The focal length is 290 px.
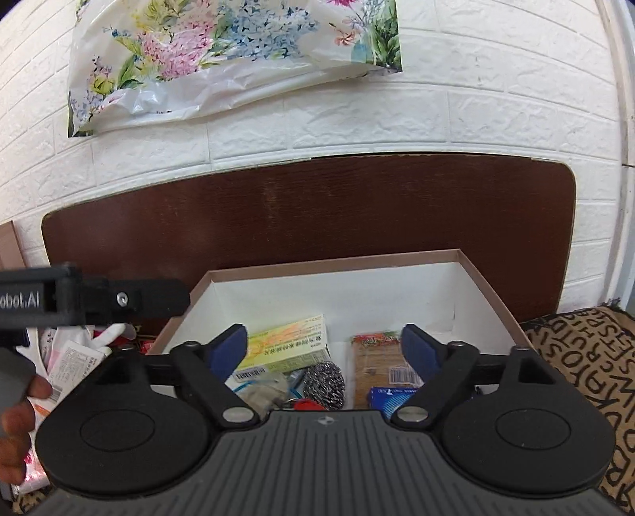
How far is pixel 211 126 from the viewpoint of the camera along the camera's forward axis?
320mm

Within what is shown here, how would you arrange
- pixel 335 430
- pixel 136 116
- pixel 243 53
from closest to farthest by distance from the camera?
pixel 335 430 < pixel 243 53 < pixel 136 116

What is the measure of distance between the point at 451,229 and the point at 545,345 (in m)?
0.21

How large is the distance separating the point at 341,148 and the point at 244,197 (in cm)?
12.6

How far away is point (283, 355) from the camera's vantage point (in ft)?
1.03

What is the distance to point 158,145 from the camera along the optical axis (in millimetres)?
324

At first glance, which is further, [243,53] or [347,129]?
[347,129]

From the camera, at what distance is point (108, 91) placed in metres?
0.26

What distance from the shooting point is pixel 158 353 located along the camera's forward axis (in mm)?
223

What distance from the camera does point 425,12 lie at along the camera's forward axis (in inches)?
10.49

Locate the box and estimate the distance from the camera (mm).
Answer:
(485, 287), 250 mm

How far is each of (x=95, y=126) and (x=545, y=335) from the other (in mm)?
684

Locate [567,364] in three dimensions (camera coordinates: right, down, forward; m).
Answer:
(0.298, 0.133, 0.259)

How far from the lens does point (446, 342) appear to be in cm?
34.2

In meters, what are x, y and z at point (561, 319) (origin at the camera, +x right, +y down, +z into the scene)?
(0.353, 0.094, 0.335)

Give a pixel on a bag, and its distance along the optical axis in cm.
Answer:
(222, 59), 25.9 cm

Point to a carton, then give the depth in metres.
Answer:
[289, 341], 0.331 metres

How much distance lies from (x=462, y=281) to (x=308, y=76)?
11.23 inches

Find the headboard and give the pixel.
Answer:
(310, 206)

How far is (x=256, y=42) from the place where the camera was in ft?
0.85

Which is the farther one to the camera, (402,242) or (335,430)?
(402,242)
